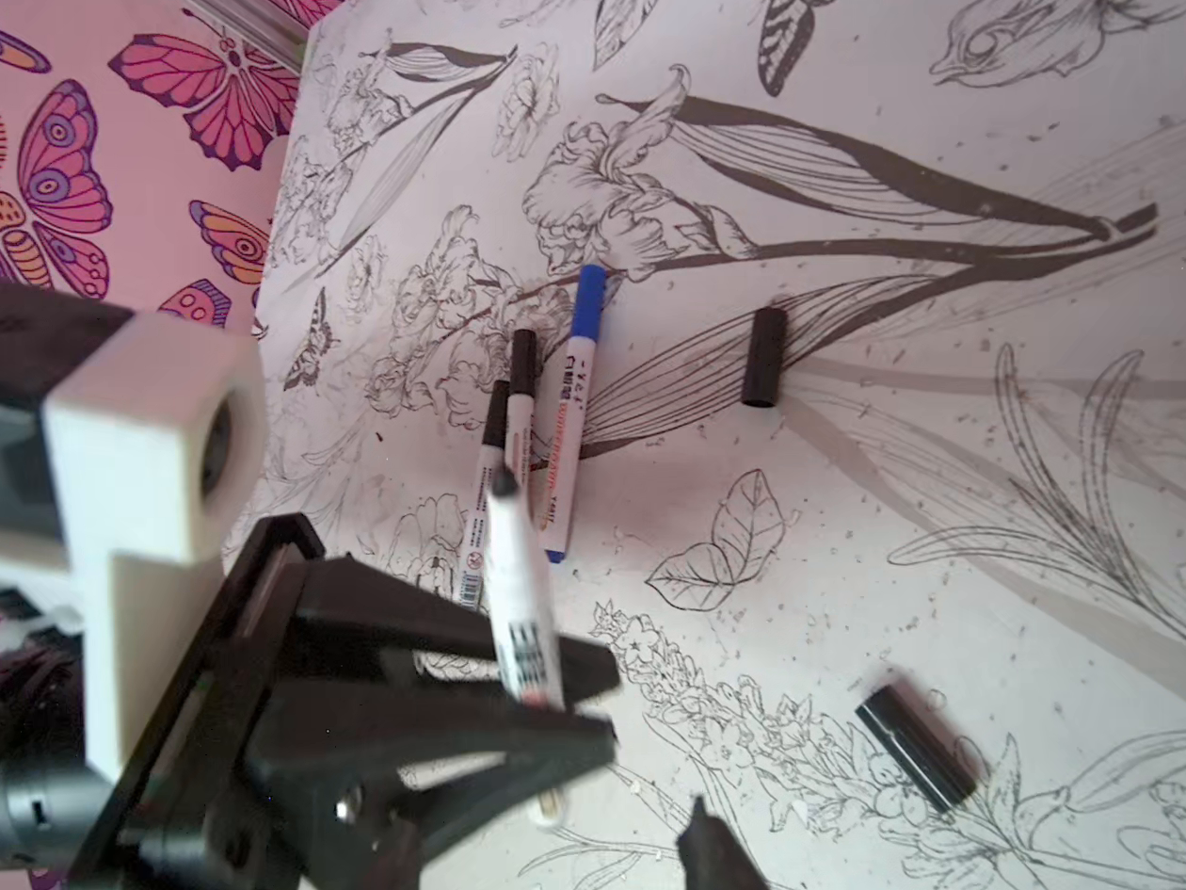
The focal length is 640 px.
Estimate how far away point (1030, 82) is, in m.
0.20
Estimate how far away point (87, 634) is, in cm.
11.3
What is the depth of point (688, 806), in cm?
24.8
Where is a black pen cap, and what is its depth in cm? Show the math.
Location: (770, 318)
Edges: (757, 407), (772, 307)
Size in the image = √((772 - 757)² + (407 - 307)²) = 101 px
True size ≈ 3.6 cm
Distance = focal length · true size / size in the image = 640 · 3.6 / 101 = 22.8 cm
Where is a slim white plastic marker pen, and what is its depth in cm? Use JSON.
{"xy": [576, 370], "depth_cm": 30.5}
